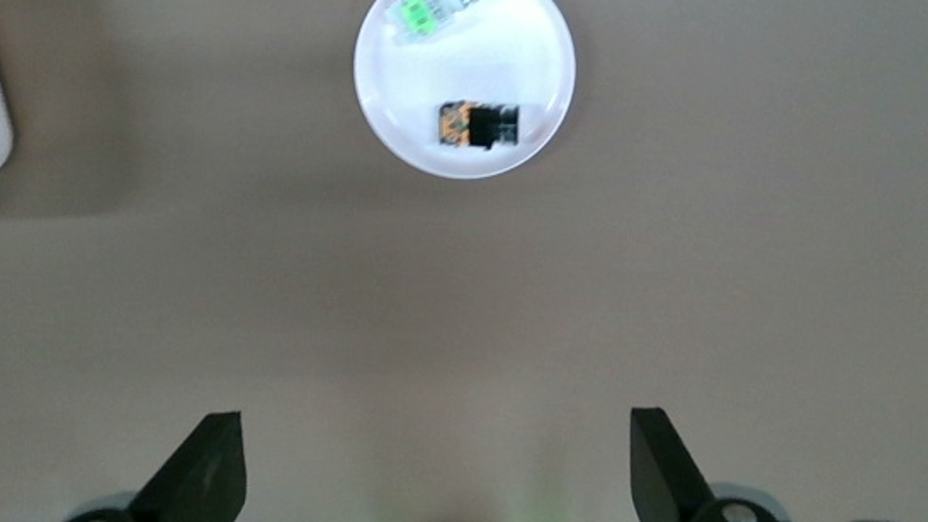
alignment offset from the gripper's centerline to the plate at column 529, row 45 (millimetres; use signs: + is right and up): [56, 129]
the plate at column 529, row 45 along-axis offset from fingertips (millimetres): 401
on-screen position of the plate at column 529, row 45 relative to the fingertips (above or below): above
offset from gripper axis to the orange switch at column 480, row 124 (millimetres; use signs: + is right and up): [15, 63]
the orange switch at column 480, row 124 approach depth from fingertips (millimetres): 394
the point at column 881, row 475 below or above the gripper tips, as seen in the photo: below
